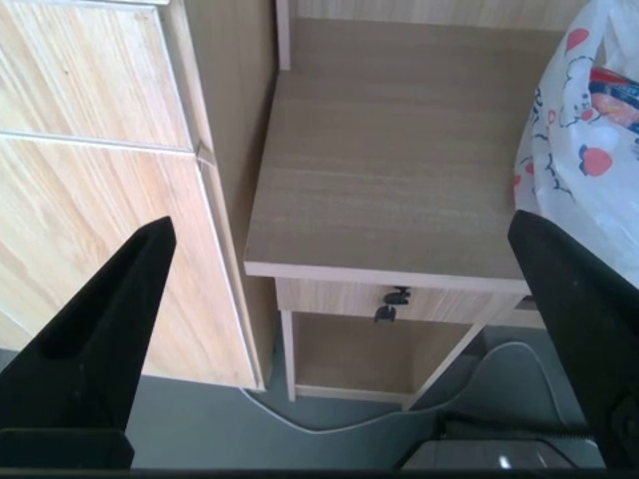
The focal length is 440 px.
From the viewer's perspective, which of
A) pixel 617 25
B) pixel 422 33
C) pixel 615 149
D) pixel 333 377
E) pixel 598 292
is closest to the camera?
pixel 598 292

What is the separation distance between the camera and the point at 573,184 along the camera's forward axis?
1.444ft

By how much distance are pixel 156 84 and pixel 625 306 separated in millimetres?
330

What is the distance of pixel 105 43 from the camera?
308 millimetres

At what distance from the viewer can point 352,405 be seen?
42.61 inches

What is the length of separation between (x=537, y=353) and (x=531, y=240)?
1.20m

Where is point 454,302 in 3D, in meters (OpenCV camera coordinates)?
(0.163, 0.078, 0.544)

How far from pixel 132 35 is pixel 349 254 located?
0.923ft

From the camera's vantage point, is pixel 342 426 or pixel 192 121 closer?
pixel 192 121

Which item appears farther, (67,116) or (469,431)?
(469,431)

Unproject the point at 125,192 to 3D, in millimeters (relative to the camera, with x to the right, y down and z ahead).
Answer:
(-199, -48, 446)

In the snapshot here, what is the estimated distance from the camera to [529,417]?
1081 mm

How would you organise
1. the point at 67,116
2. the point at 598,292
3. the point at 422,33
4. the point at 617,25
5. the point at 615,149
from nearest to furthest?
the point at 598,292, the point at 67,116, the point at 615,149, the point at 617,25, the point at 422,33

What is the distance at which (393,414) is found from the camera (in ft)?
3.53

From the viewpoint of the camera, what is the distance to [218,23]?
0.38 metres

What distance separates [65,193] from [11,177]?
0.06 meters

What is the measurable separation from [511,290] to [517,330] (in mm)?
820

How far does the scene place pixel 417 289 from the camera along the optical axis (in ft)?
1.70

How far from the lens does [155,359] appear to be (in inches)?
35.31

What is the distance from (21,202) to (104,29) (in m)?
0.28

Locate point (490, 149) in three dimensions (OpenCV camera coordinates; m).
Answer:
(0.216, -0.113, 0.575)

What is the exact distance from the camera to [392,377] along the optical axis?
1.01m

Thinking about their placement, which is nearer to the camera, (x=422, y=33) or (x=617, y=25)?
(x=617, y=25)
